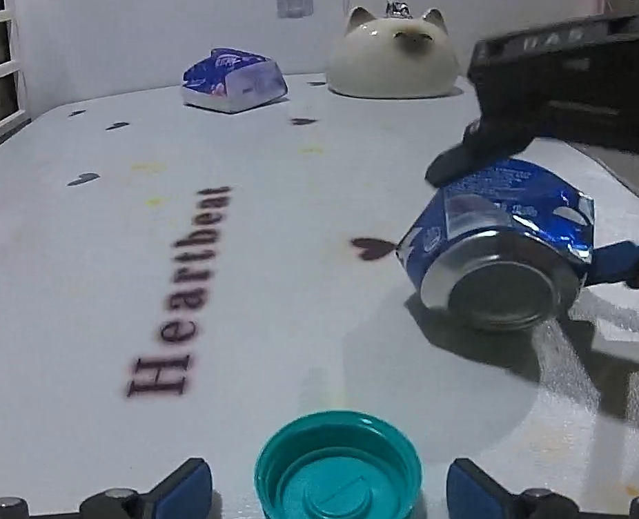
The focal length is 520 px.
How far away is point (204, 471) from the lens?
12.8 centimetres

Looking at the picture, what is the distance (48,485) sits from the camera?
0.156m

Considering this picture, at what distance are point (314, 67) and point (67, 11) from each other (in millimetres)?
429

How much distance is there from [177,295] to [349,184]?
172 millimetres

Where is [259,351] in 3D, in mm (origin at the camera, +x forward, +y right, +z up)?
(219, -26, -39)

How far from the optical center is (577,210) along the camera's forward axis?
0.725 ft

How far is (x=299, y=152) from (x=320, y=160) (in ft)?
0.093

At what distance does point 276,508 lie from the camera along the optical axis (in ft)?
0.458

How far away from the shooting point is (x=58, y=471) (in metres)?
0.162

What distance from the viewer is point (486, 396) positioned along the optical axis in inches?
7.49

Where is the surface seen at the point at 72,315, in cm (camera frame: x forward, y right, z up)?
(24.9, -13.0, -2.5)

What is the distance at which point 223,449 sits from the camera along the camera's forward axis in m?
0.172

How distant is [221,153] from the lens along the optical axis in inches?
18.07

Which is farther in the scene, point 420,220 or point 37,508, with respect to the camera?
point 420,220

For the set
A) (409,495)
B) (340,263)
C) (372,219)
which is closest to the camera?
(409,495)

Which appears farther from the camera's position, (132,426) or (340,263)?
(340,263)

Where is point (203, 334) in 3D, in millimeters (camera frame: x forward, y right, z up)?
(231, -53, -33)

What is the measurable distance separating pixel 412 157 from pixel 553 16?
0.578 m

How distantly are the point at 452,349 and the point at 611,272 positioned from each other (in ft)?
0.284

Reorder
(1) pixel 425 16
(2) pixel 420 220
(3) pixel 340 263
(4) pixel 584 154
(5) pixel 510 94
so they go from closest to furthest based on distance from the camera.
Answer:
(5) pixel 510 94
(2) pixel 420 220
(3) pixel 340 263
(4) pixel 584 154
(1) pixel 425 16

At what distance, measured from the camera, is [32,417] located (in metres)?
0.185

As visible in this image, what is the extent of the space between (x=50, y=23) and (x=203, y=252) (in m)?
0.702
